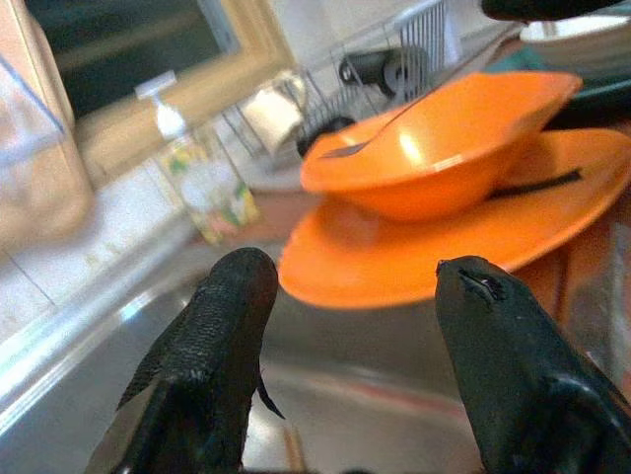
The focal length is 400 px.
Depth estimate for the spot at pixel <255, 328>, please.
The range from the camera to the spot at pixel <255, 328> is 81 mm.

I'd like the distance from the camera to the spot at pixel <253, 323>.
Looking through the camera, the spot at pixel <253, 323> is about 79 mm away.

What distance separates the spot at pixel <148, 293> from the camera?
From the viewpoint of this photo, the spot at pixel <148, 293> is 423 mm away.

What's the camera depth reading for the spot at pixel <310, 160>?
From the viewpoint of this photo, the spot at pixel <310, 160> is 340 mm away.

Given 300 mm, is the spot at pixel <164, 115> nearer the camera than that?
no

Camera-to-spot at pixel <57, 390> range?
Along the camera's viewing axis, the spot at pixel <57, 390> is 358 mm out.

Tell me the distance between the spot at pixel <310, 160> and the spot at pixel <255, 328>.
The vector from the spot at pixel <310, 160> to the spot at pixel <255, 328> has a length of 273 mm.

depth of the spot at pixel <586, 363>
From the lens, the spot at pixel <586, 363> is about 61 mm away.

